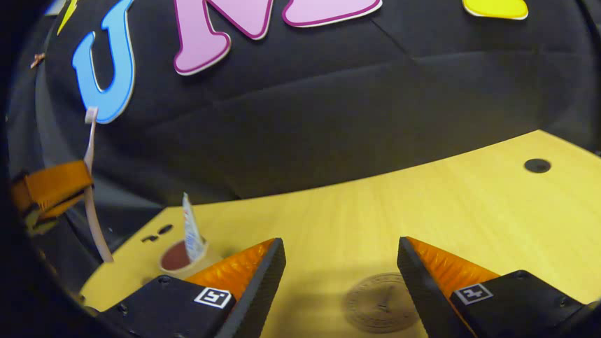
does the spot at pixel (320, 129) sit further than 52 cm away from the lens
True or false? False
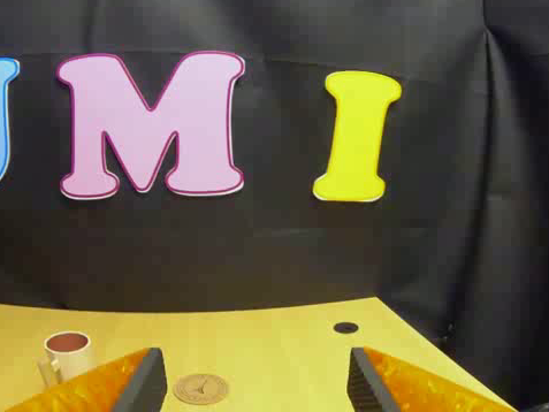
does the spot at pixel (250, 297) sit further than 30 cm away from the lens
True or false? True
